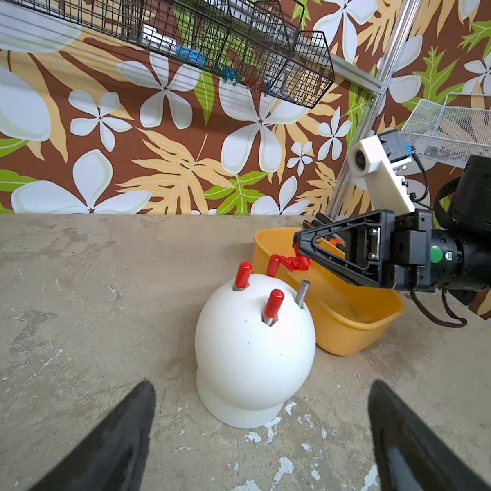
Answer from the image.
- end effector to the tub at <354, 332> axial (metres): 0.193
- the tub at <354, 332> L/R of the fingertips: right
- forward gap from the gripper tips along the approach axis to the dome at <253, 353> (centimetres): 9.6
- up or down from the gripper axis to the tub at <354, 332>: down
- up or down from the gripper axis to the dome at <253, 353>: down
